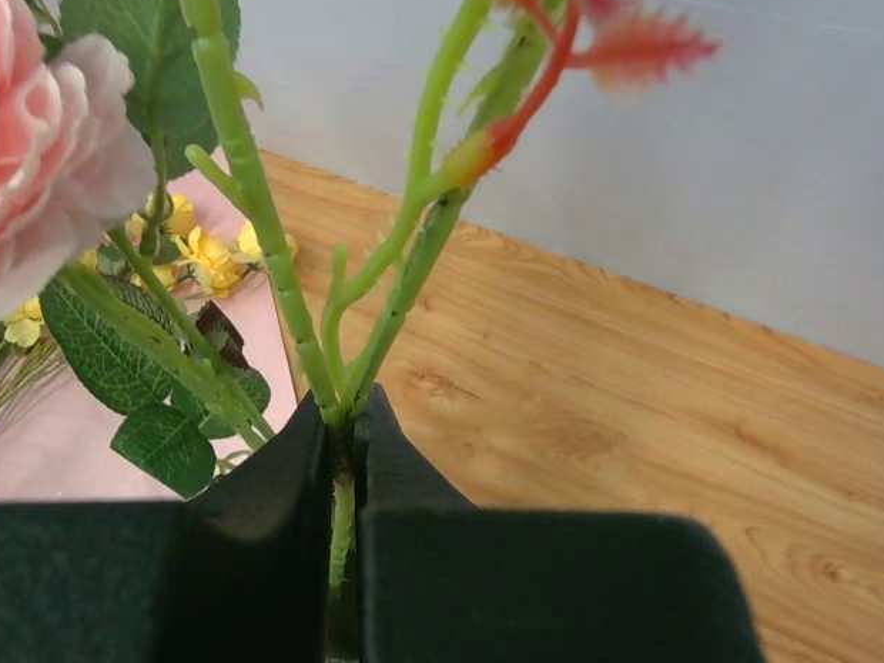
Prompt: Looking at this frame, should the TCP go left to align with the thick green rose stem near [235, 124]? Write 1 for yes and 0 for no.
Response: 1

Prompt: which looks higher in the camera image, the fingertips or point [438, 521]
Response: the fingertips

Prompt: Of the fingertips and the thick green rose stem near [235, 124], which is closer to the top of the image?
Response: the thick green rose stem near [235, 124]

